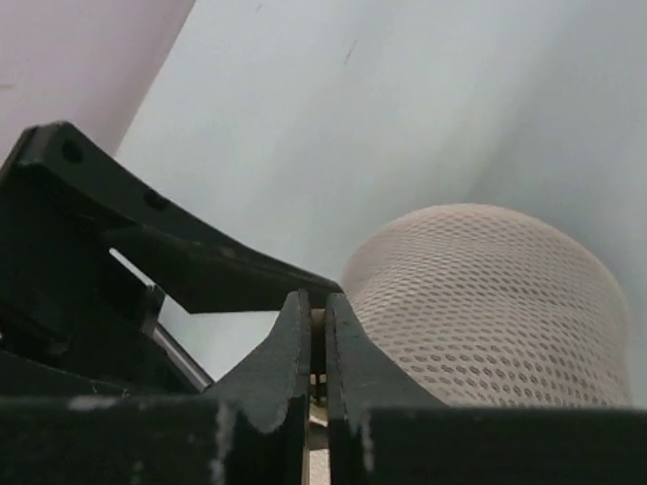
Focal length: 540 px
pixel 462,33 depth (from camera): 411mm
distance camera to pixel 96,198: 185mm
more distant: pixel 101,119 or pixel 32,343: pixel 101,119
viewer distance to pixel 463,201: 388mm
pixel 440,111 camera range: 409mm
